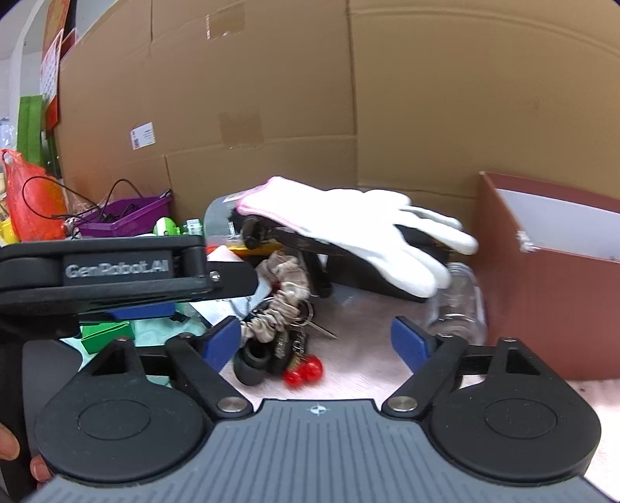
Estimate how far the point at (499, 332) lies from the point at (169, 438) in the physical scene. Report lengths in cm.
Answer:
18.5 cm.
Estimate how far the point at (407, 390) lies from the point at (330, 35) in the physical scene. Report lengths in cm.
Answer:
36.2 cm.
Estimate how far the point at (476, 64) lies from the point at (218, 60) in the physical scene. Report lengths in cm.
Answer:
34.0 cm.
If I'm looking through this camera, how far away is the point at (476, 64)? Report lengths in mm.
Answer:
230 mm.
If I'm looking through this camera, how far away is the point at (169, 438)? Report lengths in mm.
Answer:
41 mm.
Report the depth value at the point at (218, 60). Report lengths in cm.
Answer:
33.5 cm.
